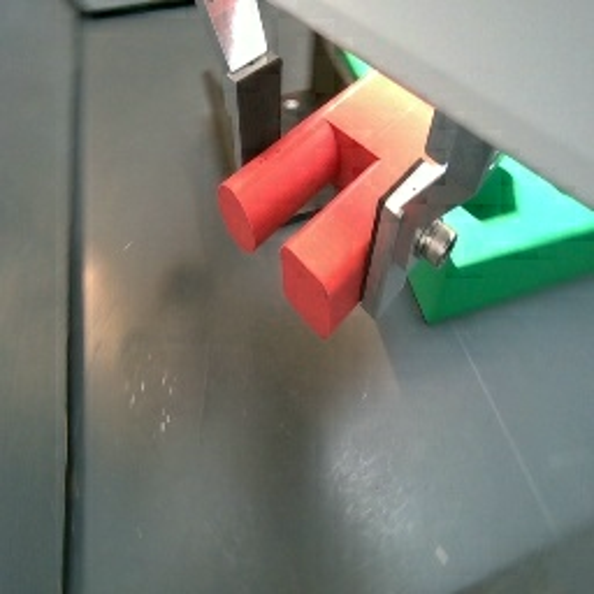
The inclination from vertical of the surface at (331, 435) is 90°.
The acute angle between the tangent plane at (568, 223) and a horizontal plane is 1°.
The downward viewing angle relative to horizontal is 55°.
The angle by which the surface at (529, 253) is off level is 89°.
